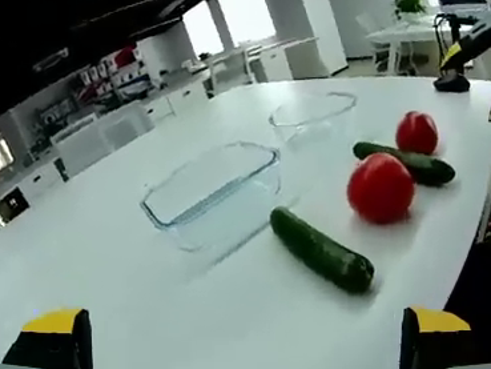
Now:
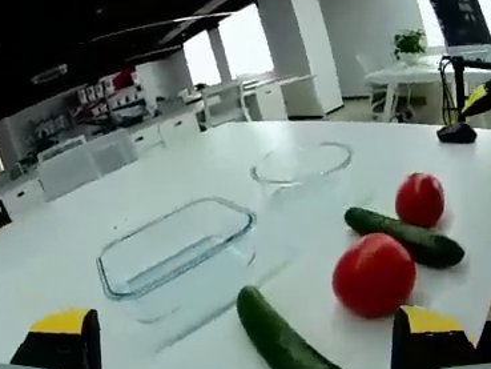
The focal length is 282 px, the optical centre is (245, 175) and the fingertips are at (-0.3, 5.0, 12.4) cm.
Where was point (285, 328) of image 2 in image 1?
[314, 232]
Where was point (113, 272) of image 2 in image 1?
[157, 210]
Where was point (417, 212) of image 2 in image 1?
[414, 143]
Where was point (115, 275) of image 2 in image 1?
[159, 212]
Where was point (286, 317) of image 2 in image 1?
[313, 225]
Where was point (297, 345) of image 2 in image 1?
[325, 242]
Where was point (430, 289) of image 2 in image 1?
[427, 206]
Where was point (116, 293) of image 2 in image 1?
[163, 223]
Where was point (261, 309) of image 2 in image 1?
[292, 221]
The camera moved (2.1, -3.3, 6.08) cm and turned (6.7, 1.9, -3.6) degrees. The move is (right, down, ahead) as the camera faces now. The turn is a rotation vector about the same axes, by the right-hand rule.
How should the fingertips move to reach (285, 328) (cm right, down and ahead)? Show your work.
Match in image 1: (314, 232)
Lens distortion: too large to triangulate
Depth ≈ 19.8 cm
Right of the camera ≈ 3.2 cm
Down from the camera ≈ 12.1 cm
From the fingertips = (right, down, depth) - fingertips = (3.2, 12.1, 19.8) - (-0.3, 5.0, 12.4) = (3.5, 7.1, 7.4) cm
Would closing now pinch that exact spot? no
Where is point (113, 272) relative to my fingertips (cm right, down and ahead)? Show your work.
Match in image 1: (157, 210)
Lens distortion: too large to triangulate
Depth ≈ 31.9 cm
Right of the camera ≈ -16.9 cm
Down from the camera ≈ 12.5 cm
From the fingertips = (right, down, depth) - fingertips = (-16.9, 12.5, 31.9) - (-0.3, 5.0, 12.4) = (-16.6, 7.5, 19.5) cm
Would closing now pinch that exact spot? no
